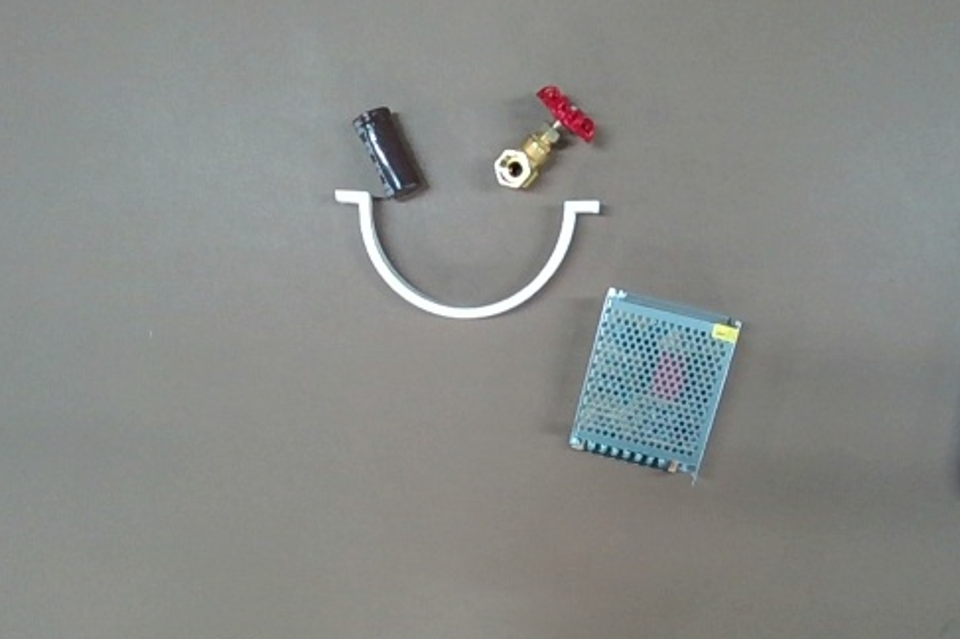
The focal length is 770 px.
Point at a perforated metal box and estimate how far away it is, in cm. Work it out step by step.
Pixel: (661, 355)
Edges: (634, 463), (674, 304)
Size in the image = sqrt((674 - 634)**2 + (463 - 304)**2) = 164 px
Actual size ~ 12.6 cm
Distance from the camera = focal length * actual size / size in the image = 770 * 12.6 / 164 = 59.2 cm
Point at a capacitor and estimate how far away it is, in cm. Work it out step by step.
Pixel: (377, 127)
Edges: (369, 111), (408, 195)
Size in the image = sqrt((408 - 369)**2 + (195 - 111)**2) = 93 px
Actual size ~ 6.6 cm
Distance from the camera = focal length * actual size / size in the image = 770 * 6.6 / 93 = 54.6 cm
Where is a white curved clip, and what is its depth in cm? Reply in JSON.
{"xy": [574, 208], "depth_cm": 56.9}
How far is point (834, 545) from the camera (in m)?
0.633
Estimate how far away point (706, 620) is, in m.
0.651
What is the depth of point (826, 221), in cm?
58.2
